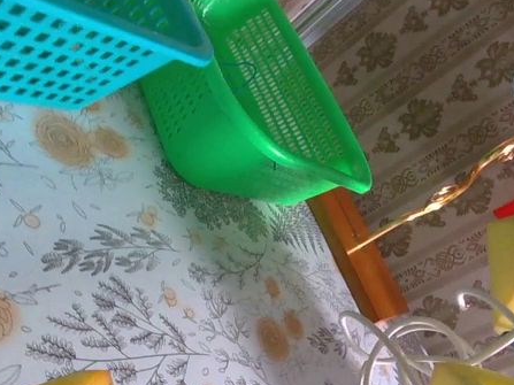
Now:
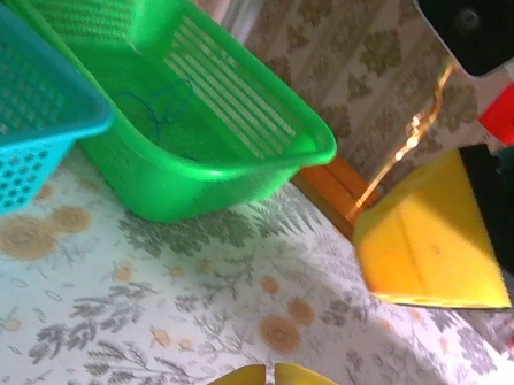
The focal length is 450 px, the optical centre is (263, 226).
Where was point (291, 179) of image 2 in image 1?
[308, 199]
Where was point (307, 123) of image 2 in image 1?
[348, 150]
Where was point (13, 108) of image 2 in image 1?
[102, 9]
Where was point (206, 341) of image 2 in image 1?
[208, 318]
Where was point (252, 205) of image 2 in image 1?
[271, 206]
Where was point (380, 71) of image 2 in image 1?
[413, 135]
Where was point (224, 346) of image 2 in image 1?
[223, 330]
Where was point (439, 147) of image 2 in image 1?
[442, 224]
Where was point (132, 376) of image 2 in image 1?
[135, 324]
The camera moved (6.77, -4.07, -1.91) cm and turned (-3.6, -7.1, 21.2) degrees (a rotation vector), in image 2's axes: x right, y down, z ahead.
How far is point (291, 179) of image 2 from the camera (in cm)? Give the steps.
In image 1: (308, 199)
Lens distortion: small
Without the rotation = (308, 199) rotated by (3.6, 7.1, -21.2) degrees = (346, 145)
Shift in x = 346 - 291 = 55 px
Pixels from centre = 346 - 263 = 83 px
Depth = (focal length * move right - pixels from centre * move ahead) / shift = (450 * 6.77 - 83 * (-1.91)) / 55 = (3046.5 - (-158.53)) / 55 = 3205.03 / 55 = 58.3 cm
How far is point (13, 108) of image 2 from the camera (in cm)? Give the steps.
In image 1: (102, 9)
Lens distortion: small
Without the rotation = (102, 9) rotated by (3.6, 7.1, -21.2) degrees = (88, 47)
Shift in x = 88 - 13 = 75 px
Pixels from centre = 88 - 263 = -175 px
Depth = (focal length * move right - pixels from centre * move ahead) / shift = (450 * 6.77 - (-175) * (-1.91)) / 75 = (3046.5 - 334.25) / 75 = 2712.25 / 75 = 36.2 cm
